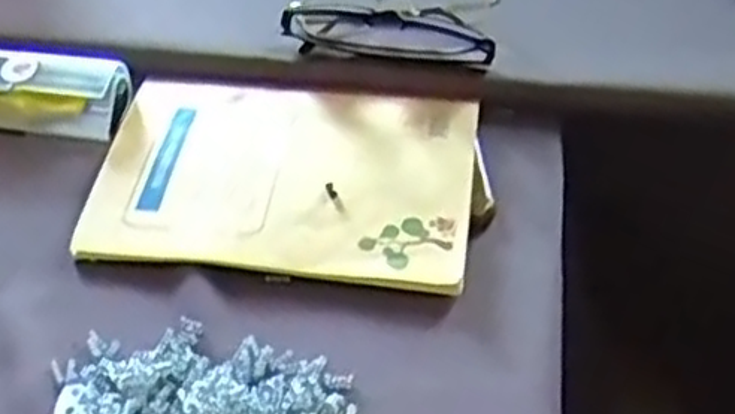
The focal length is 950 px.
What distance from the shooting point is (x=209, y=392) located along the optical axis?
17.30 inches

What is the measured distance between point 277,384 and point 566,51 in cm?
36.0

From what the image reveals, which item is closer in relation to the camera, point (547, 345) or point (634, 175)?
point (547, 345)

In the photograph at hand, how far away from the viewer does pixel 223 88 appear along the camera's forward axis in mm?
595

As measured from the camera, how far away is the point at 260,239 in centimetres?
50.0

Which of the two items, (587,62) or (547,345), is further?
(587,62)

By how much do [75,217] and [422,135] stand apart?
0.20 m

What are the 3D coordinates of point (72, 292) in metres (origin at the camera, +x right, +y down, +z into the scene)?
(-0.154, 0.044, 0.501)

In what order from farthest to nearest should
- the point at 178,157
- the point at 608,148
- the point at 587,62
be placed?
the point at 587,62 > the point at 608,148 > the point at 178,157

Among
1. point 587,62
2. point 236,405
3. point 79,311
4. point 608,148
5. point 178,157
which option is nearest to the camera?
point 236,405

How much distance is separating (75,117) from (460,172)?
240mm

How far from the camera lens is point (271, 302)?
0.49 metres

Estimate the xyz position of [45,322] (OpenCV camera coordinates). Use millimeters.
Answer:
(-163, 58, 489)

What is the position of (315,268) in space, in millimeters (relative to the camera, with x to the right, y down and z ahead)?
(-27, 32, 494)

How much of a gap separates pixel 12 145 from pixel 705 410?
692 mm

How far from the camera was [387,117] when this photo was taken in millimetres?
558

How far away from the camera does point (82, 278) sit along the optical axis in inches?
19.94

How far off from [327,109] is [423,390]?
19.2 cm

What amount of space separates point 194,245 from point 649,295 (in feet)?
1.21

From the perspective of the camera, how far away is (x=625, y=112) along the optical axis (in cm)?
56.8

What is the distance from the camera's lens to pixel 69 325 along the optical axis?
48.7 centimetres

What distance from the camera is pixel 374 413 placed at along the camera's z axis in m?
0.44

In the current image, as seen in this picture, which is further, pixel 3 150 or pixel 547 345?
pixel 3 150
